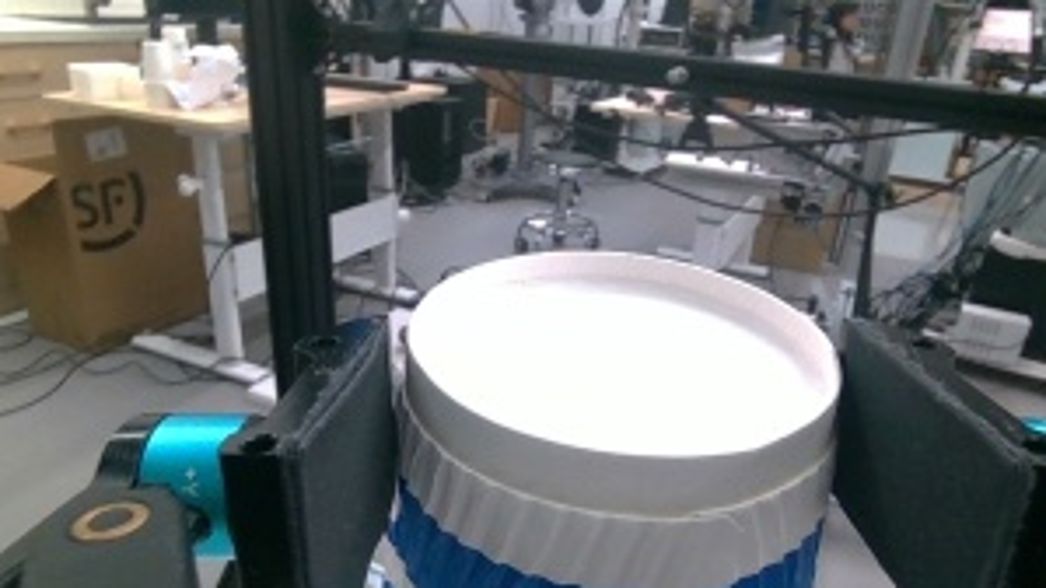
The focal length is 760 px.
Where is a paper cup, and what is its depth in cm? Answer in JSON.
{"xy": [599, 547], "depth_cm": 7.9}
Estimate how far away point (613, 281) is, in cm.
12.9
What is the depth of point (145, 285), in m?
2.283
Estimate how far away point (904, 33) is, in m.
1.560
